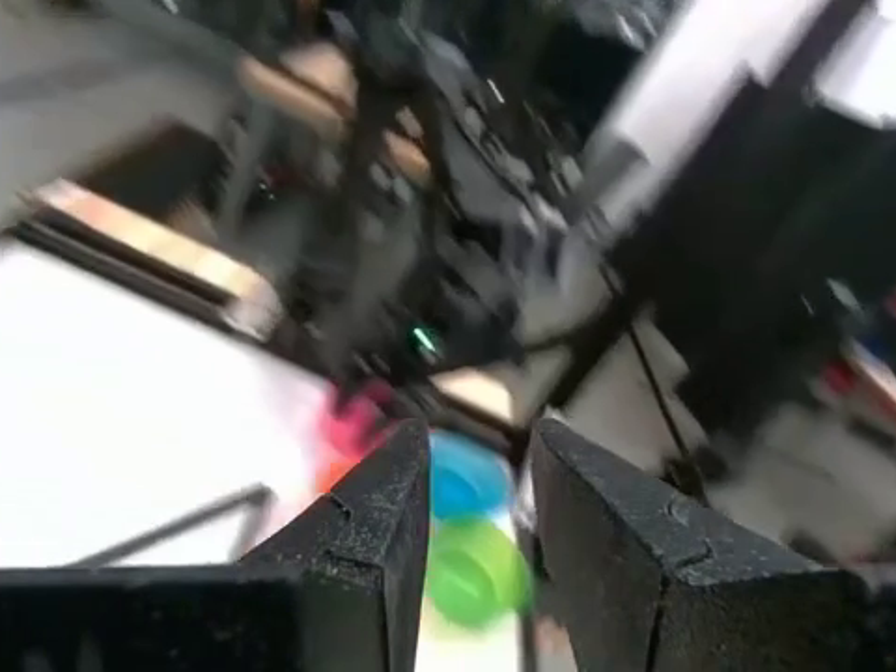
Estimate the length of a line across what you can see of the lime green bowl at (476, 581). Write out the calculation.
Real span ≈ 11.5 cm
Edges: (446, 521), (496, 616)
Span in the image = √((496 − 446)² + (616 − 521)²) = 107 px
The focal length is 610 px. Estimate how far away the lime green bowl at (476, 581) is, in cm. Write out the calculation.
Distance from the camera = focal length × real span / span in the image = 610 × 11.5 / 107 = 65.6 cm
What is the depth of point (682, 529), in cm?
6.6
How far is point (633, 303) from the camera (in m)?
0.741
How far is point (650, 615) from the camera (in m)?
0.062
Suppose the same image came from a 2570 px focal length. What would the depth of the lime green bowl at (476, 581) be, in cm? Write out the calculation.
Distance from the camera = focal length × real span / span in the image = 2570 × 11.5 / 107 = 276.2 cm
